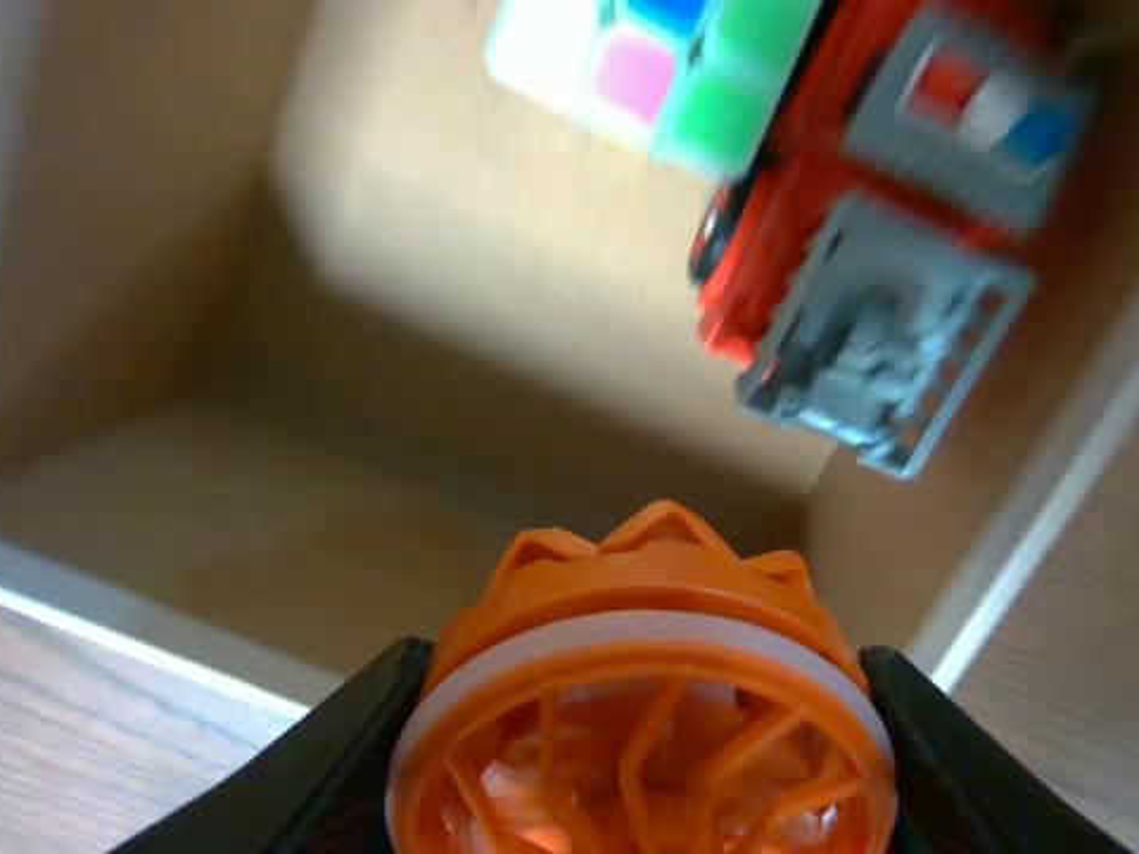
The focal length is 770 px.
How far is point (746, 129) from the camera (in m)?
0.152
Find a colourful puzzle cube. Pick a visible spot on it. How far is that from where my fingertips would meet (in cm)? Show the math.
Where the fingertips would meet: at (639, 706), depth ≈ 9.5 cm
Colourful puzzle cube: at (660, 69), depth ≈ 14.9 cm
Forward = object depth - fingertip depth = 14.9 - 9.5 = 5.4 cm
Right of the fingertips ≈ 0.4 cm
Down from the fingertips ≈ -10.4 cm
Distance = √(forward² + right² + down²) = √(5.4² + 0.4² + (-10.4)²) = 11.7 cm
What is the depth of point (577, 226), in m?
0.215
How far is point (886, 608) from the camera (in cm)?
16.3
